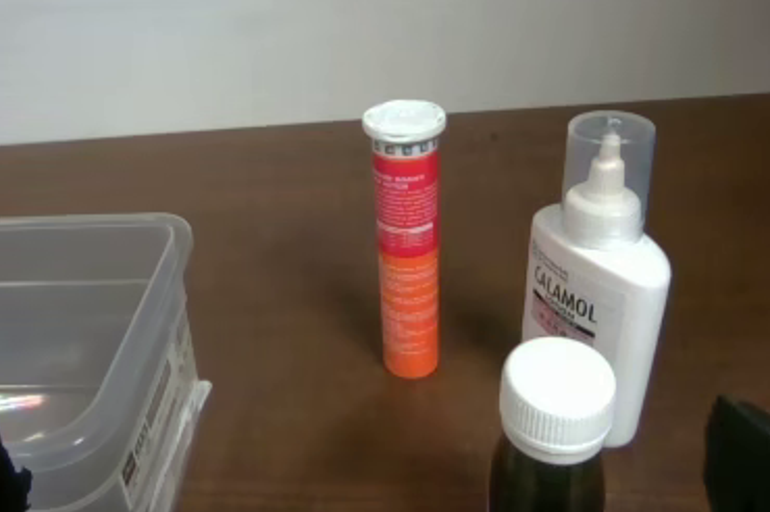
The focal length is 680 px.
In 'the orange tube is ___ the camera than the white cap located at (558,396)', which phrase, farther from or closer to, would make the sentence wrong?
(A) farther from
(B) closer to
B
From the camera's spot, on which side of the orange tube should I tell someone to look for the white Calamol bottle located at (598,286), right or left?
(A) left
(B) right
B
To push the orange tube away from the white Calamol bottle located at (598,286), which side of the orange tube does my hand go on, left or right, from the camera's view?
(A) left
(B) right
B
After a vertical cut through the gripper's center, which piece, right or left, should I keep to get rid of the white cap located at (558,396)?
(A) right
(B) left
B
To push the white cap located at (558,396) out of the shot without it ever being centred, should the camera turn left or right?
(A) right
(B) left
B
